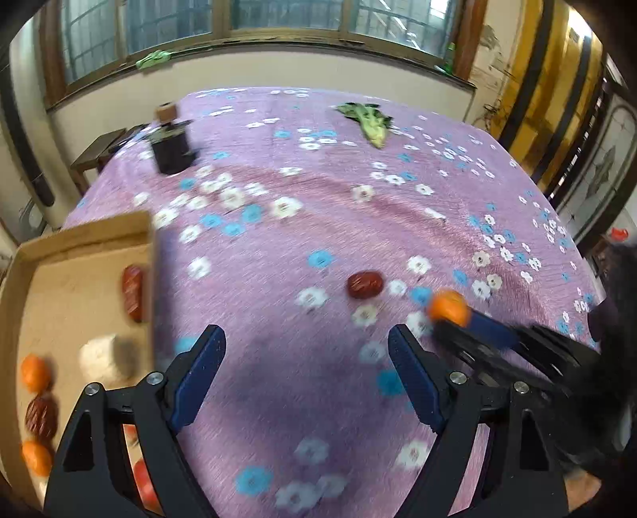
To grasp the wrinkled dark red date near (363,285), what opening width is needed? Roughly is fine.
about 2 centimetres
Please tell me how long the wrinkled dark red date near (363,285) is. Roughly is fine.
about 3 centimetres
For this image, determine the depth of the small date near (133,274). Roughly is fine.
about 15 centimetres
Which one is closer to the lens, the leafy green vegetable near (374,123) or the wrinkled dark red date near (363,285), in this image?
the wrinkled dark red date
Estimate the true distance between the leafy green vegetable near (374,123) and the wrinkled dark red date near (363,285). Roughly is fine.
about 32 centimetres
